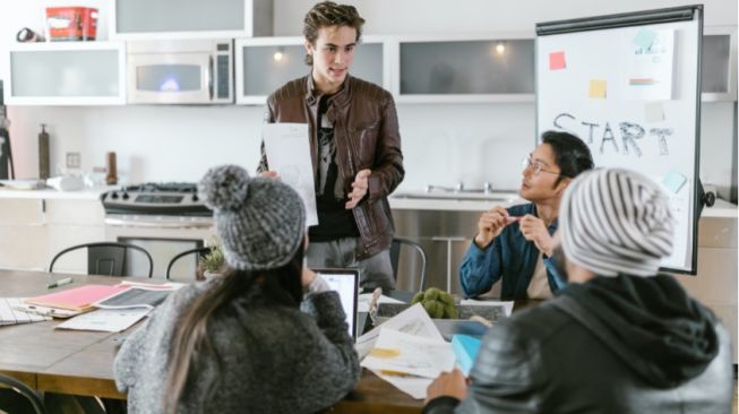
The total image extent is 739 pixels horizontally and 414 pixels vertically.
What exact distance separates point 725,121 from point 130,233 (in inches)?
137

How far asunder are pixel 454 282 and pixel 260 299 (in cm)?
283

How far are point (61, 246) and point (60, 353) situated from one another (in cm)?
296

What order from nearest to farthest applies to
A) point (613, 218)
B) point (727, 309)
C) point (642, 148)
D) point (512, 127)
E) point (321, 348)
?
point (613, 218)
point (321, 348)
point (642, 148)
point (727, 309)
point (512, 127)

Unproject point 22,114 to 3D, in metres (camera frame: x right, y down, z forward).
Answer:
(-2.44, -0.65, 5.12)

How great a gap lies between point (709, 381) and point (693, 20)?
6.37 ft

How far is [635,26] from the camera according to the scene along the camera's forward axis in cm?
291

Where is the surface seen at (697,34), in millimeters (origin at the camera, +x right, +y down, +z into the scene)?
(1218, -641, 2709)

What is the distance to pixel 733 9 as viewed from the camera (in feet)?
13.5

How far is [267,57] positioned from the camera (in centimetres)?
428

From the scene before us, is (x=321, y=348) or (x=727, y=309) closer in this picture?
(x=321, y=348)

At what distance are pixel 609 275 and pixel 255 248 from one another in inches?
23.2

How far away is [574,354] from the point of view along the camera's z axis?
1048 mm

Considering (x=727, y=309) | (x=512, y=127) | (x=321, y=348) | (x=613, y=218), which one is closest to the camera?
(x=613, y=218)

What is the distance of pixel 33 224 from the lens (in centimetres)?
450

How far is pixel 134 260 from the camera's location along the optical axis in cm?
421

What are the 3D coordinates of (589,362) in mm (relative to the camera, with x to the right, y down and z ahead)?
(315, 223, 1047)

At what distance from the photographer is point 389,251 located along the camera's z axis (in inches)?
112

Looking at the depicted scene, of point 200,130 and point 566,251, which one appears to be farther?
point 200,130

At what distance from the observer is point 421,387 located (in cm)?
151

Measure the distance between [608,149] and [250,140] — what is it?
8.22 ft

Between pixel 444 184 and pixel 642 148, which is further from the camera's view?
pixel 444 184

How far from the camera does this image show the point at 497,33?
4031mm
